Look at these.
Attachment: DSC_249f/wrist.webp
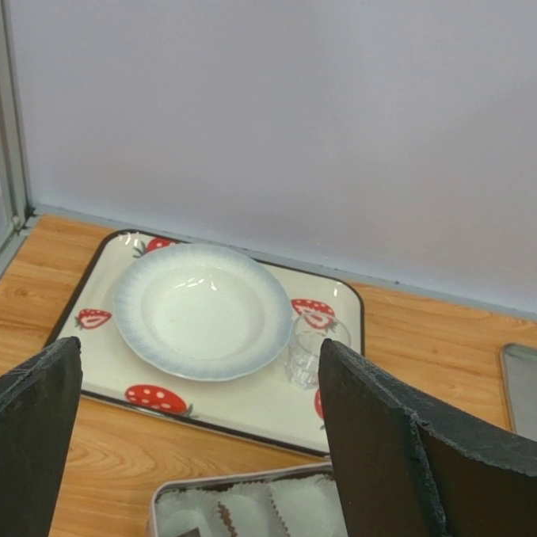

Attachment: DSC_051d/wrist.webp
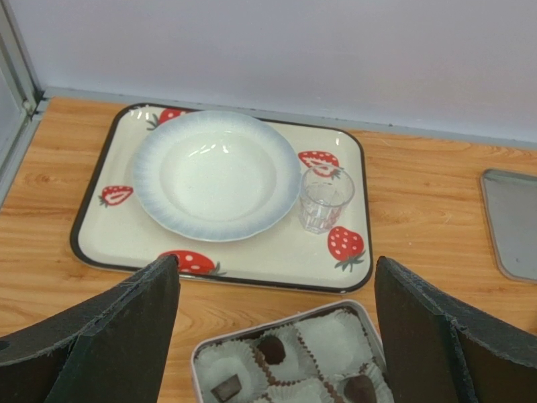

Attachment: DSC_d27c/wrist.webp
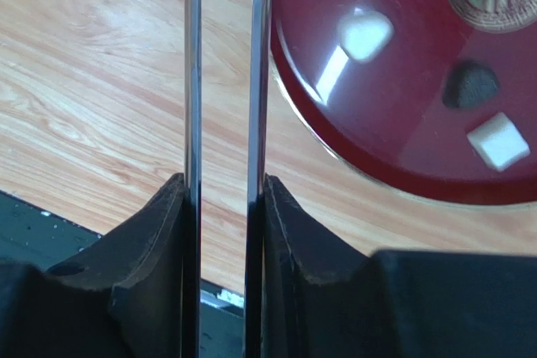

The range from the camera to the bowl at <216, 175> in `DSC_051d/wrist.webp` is 57.0 cm.
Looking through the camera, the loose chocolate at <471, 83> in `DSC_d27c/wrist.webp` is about 28.7 cm away.
